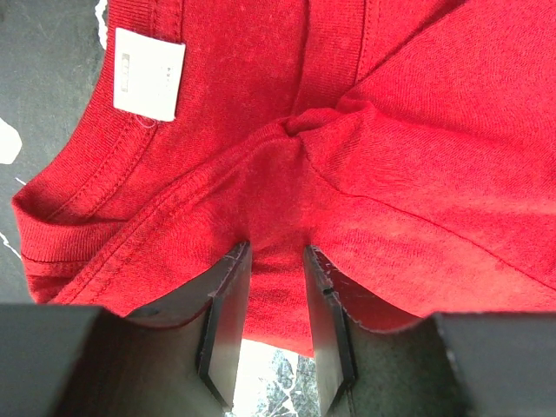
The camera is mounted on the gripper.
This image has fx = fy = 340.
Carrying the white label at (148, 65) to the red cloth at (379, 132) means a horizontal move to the right in the frame.
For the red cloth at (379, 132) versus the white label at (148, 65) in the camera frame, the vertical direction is down.
